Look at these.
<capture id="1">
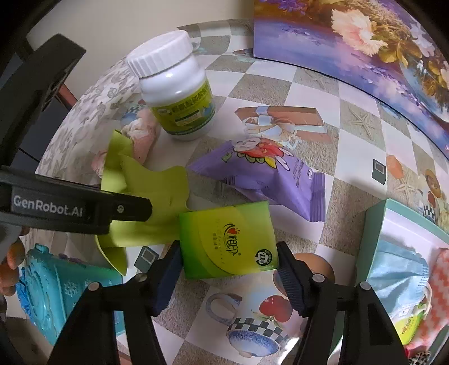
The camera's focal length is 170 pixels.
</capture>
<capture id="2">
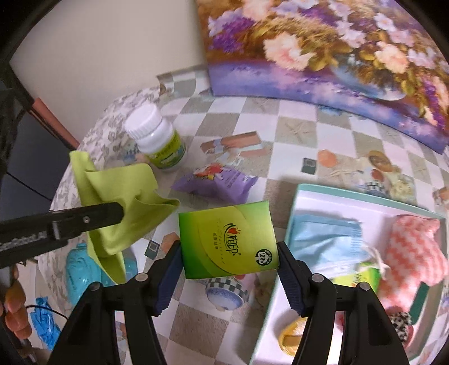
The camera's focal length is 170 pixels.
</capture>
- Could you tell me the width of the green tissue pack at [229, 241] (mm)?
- approximately 60 mm
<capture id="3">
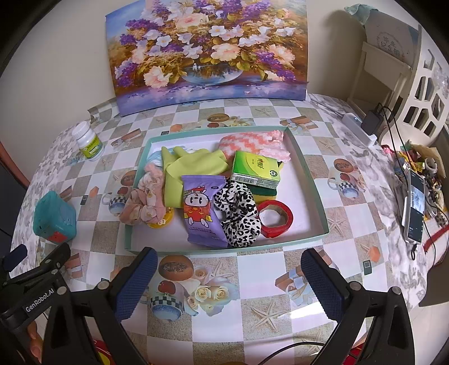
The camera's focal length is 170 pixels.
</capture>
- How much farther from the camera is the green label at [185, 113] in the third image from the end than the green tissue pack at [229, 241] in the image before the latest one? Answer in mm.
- 21 mm
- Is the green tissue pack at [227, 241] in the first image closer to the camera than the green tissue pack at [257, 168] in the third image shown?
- yes
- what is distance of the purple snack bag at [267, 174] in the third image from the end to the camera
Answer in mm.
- approximately 102 mm
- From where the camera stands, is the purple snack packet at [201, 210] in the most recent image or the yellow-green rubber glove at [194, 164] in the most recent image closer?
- the purple snack packet
